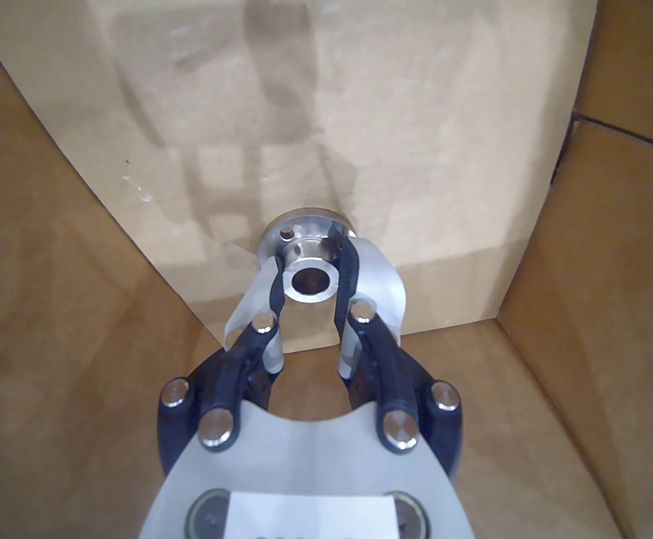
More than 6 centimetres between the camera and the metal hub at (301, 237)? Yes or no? yes
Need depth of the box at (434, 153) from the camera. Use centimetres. 10.0
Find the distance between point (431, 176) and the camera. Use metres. 0.107
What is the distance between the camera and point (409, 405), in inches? 2.4
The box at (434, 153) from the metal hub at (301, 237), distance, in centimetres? 6.9
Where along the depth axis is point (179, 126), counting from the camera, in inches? 3.5
